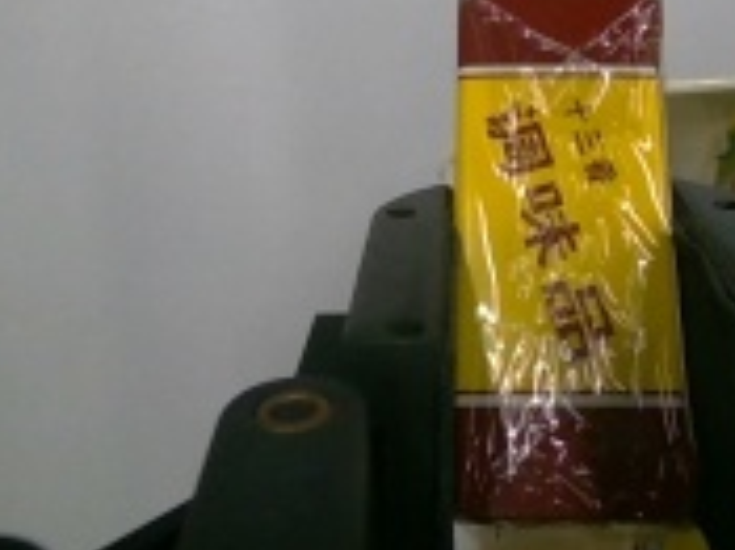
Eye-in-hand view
Compute the depth of the point at (585, 119) in camera coordinates.
1: 3 inches
2: 9 inches
3: 4 inches
4: 6 inches
3: 4 inches
Please estimate how far the point at (636, 77) lies from the point at (98, 413).
1: 4 inches
2: 15 inches
3: 29 inches
4: 8 inches
4: 8 inches
Find the distance between the point at (716, 497) and the point at (203, 283).
1: 8 inches
2: 1 inch
3: 4 inches
4: 2 inches
1: 8 inches
camera to the point at (636, 77) longer than camera to the point at (98, 413)?
1: Yes
2: No
2: No
How far back from the point at (346, 505) is the point at (203, 283) along the optical axis?
1: 4 inches
2: 8 inches
2: 8 inches
Has the point at (732, 531) got more than 7 inches of space between it and the camera?
1: No
2: Yes
1: No
For this image, determine the depth of the point at (716, 497).
1: 3 inches
2: 6 inches
1: 3 inches
